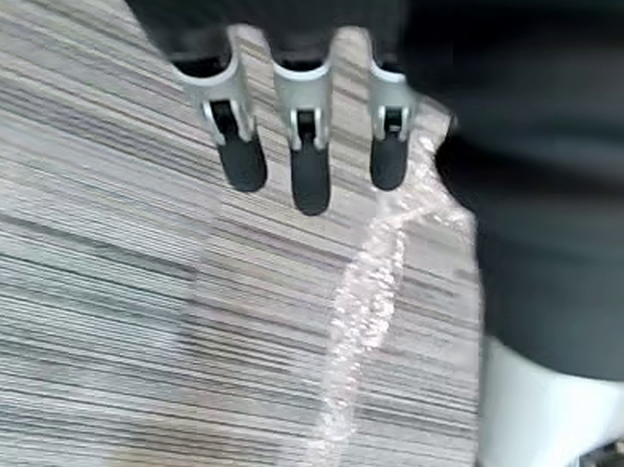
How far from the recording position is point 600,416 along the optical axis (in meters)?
0.07

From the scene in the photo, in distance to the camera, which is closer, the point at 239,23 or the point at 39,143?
the point at 239,23

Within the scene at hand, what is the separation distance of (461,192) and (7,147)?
0.54 metres

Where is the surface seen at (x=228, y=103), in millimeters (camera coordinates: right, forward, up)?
(-21, 135, 34)

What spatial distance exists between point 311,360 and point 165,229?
21.9 centimetres

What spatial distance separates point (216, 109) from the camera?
135mm

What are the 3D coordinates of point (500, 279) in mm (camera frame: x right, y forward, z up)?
(27, 67, -6)

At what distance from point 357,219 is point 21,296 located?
14.13 inches

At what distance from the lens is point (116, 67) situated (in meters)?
0.54

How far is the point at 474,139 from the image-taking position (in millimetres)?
61

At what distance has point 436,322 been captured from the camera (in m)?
0.62

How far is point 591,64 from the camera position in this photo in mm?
49

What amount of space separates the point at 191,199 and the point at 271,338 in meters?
0.18

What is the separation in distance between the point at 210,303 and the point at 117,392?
0.423 feet

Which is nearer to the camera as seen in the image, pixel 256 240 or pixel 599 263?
pixel 599 263

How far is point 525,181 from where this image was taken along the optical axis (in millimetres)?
57

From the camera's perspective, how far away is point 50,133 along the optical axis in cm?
51.4

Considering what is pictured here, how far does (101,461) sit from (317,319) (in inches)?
10.52

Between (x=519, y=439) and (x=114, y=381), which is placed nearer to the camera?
(x=519, y=439)

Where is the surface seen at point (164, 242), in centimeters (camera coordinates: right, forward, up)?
(-15.5, 53.4, -1.1)

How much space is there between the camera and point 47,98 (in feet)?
1.69
